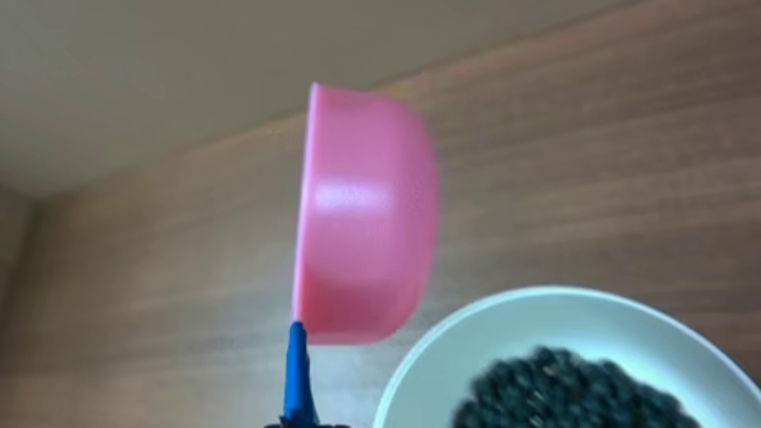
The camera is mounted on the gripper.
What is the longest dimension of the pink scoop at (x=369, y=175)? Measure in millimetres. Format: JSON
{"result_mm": 64}

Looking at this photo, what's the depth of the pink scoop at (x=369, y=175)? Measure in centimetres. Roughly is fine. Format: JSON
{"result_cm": 13}

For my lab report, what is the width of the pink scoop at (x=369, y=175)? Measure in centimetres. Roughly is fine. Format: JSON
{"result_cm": 3}

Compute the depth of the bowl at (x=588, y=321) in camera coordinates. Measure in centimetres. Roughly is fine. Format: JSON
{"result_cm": 25}

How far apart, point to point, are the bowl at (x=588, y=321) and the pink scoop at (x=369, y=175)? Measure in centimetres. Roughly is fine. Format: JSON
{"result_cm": 18}

